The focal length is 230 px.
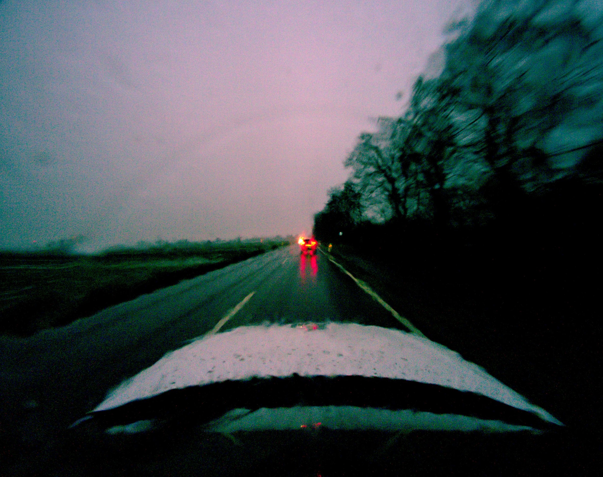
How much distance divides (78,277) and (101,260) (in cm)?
2486

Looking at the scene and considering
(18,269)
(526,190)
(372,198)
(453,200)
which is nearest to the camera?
(526,190)

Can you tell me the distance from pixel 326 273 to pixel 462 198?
5.63m

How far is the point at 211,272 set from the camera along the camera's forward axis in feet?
38.3

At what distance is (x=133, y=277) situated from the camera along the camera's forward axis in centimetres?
2129

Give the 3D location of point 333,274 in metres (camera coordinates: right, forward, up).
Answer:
(1.15, 9.33, -1.54)

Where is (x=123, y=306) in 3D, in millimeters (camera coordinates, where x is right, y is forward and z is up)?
(-4908, 6070, -1838)

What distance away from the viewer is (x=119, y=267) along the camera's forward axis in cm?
3115

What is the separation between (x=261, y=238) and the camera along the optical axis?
43.6m

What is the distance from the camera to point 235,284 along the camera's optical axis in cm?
795

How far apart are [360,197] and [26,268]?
54.2 m

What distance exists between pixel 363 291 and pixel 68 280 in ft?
91.7

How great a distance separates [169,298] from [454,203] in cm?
995

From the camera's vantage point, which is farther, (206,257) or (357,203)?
(206,257)

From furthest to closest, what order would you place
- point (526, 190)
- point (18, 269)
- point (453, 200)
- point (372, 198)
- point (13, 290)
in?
point (18, 269) > point (372, 198) > point (13, 290) > point (453, 200) > point (526, 190)

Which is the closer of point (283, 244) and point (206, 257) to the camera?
point (206, 257)

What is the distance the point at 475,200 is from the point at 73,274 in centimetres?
3863

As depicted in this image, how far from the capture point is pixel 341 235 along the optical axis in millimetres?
41275

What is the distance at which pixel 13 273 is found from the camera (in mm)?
31351

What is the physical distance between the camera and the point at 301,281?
8063 mm

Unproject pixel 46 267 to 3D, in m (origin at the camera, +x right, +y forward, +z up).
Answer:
(-43.44, 37.81, -5.03)

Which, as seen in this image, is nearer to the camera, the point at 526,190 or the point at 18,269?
the point at 526,190

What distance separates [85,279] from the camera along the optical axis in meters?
21.7
